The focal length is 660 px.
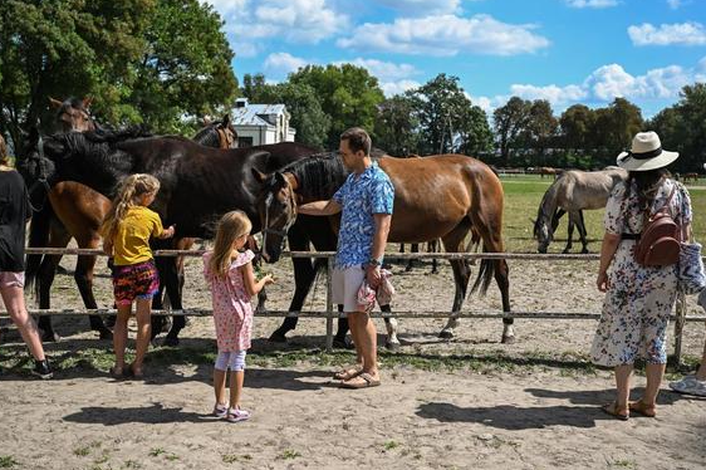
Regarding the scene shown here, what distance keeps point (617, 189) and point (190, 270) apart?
8.17m

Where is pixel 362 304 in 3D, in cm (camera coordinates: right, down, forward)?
(7, 53, 507)

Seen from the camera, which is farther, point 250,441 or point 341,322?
point 341,322

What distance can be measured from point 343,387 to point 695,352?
12.3ft

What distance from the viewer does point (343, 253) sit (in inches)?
203

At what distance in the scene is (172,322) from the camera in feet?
22.0

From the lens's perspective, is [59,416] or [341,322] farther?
[341,322]

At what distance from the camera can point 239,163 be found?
6.96 meters

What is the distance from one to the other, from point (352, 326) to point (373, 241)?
30.4 inches

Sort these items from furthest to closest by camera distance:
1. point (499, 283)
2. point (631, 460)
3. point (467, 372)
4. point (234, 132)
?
point (234, 132) → point (499, 283) → point (467, 372) → point (631, 460)

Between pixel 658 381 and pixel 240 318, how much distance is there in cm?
301

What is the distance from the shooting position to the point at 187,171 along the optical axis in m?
6.75

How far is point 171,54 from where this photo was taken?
3530 centimetres

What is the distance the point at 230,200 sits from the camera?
681 centimetres

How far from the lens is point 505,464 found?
13.1 feet

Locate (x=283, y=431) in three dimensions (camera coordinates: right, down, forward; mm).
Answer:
(-467, 1318, 4452)

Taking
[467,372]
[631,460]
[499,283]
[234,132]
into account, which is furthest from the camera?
[234,132]

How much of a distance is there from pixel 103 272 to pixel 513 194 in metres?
29.8

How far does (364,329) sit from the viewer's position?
526 cm

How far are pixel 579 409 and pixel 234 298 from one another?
2.73 meters

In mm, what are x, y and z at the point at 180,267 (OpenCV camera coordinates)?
(-1879, 348, 7220)

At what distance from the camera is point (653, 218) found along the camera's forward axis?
441cm

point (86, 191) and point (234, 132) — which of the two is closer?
point (86, 191)
